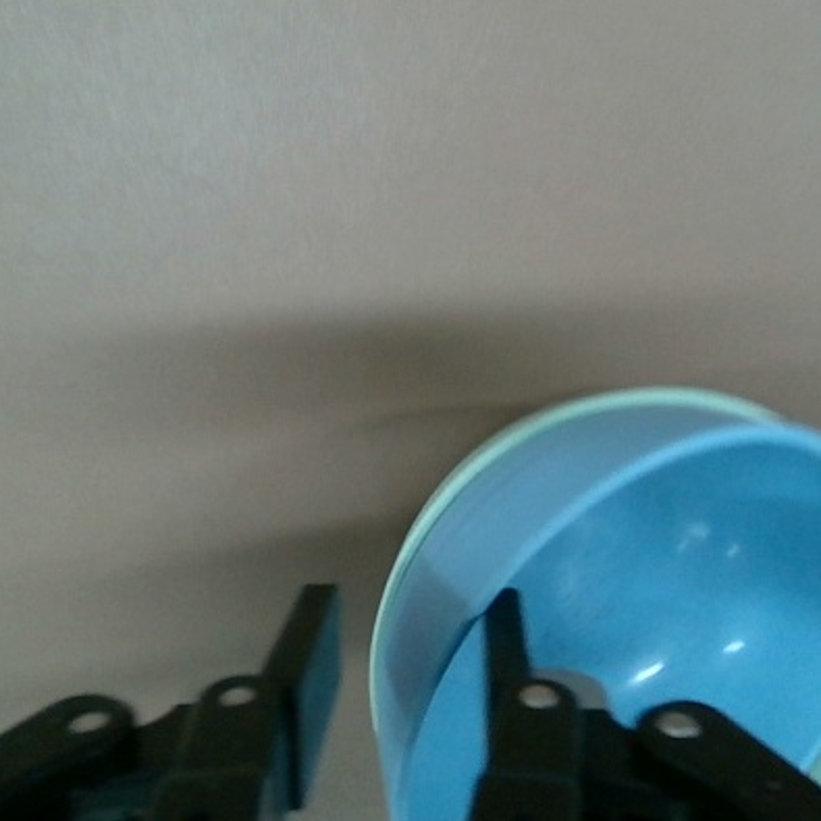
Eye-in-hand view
matt pale green bowl pixel	(618, 412)
